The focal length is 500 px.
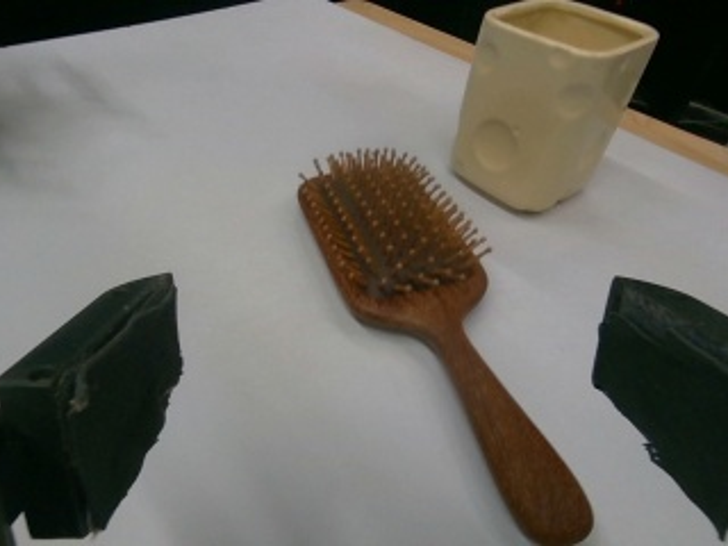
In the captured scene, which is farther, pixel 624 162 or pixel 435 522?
pixel 624 162

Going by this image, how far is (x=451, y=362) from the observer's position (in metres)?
0.231

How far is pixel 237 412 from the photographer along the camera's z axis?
0.708 ft

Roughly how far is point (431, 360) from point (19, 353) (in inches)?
7.80

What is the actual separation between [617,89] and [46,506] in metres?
0.326

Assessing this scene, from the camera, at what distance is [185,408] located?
0.215 meters

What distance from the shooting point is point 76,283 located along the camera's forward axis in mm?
259

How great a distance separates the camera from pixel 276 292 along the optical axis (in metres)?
0.269

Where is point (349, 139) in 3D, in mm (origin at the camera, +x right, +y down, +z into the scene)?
(-12, -105, 391)

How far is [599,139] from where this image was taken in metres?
0.321

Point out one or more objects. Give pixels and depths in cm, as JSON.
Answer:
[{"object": "cream square cup", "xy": [551, 103], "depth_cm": 28.1}, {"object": "brown wooden hairbrush", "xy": [401, 258], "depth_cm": 25.8}]

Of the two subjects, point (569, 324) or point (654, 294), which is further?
point (569, 324)

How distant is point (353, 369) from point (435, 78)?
354mm

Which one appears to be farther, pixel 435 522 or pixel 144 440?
pixel 435 522

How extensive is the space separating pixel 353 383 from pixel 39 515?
175mm

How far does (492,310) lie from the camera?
0.899 ft

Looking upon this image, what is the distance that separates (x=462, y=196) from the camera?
0.349 metres

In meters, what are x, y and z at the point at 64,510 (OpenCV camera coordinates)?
(-0.039, 0.031, 0.062)
